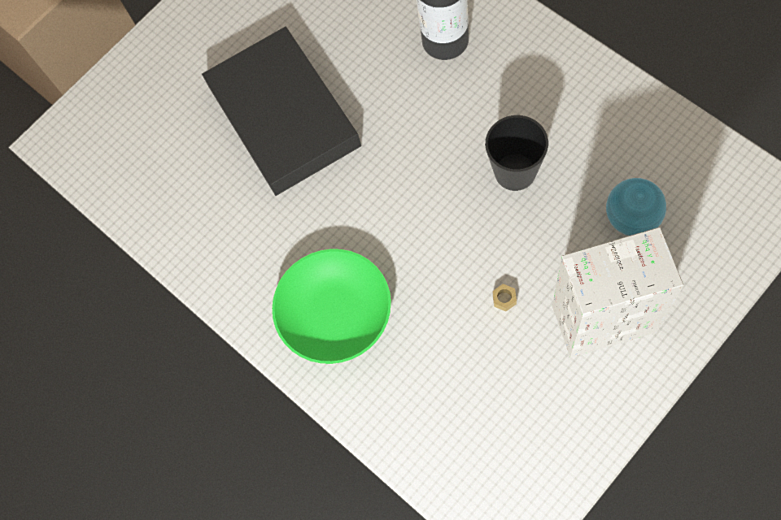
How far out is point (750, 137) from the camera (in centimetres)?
209.0

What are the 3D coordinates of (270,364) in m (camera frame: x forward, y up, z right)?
(1.138, -0.120, -0.138)

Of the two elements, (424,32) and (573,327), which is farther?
(424,32)

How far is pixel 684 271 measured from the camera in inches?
44.36

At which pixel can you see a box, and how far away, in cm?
(615,292), 95.1 cm

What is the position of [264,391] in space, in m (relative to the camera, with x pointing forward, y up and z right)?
(2.008, -0.267, -0.255)

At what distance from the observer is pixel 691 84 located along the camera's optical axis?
84.47 inches

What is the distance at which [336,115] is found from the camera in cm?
120.0

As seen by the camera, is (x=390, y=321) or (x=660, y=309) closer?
(x=660, y=309)

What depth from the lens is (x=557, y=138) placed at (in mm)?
1198

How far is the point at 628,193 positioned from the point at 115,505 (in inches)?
51.50

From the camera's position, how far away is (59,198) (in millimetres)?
2203

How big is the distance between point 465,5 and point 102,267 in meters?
1.240

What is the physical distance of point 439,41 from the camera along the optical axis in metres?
1.209

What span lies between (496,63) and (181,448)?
111.9cm

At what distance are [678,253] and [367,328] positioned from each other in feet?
1.204

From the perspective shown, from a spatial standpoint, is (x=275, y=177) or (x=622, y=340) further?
(x=275, y=177)

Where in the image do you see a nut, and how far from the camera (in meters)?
[506, 290], 1.130 meters

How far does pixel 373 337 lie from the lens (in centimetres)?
111.5
